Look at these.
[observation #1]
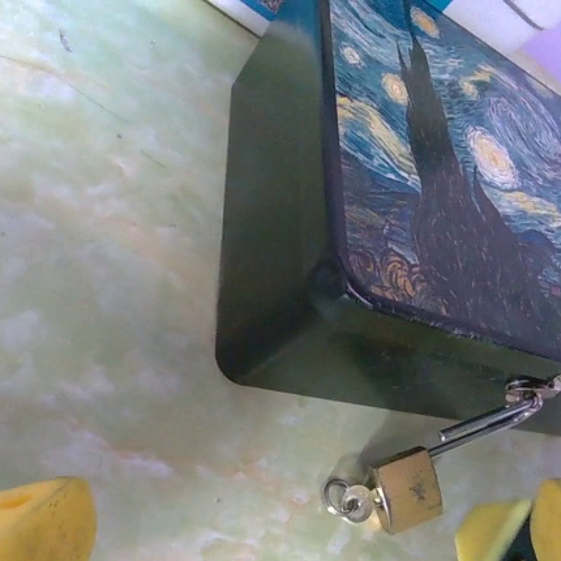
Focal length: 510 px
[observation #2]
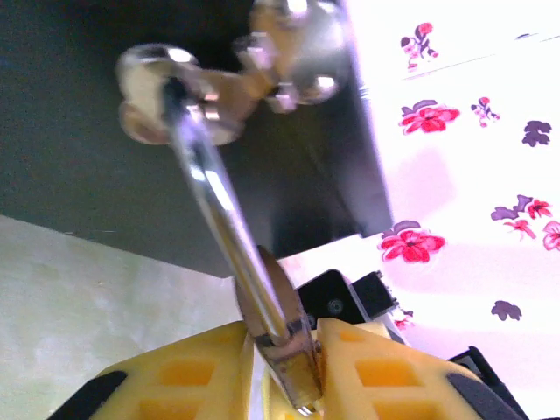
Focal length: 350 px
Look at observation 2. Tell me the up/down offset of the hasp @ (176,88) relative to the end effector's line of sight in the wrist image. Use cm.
Up 6 centimeters.

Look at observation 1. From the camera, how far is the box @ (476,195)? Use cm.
20 centimeters.

